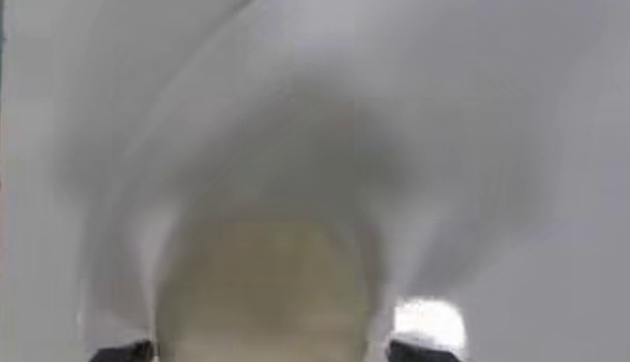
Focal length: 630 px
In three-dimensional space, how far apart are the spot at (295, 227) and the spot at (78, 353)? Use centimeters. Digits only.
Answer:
10.5
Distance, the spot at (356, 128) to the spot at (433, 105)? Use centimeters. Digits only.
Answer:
3.1
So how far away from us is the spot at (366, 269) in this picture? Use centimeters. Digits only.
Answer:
25.6
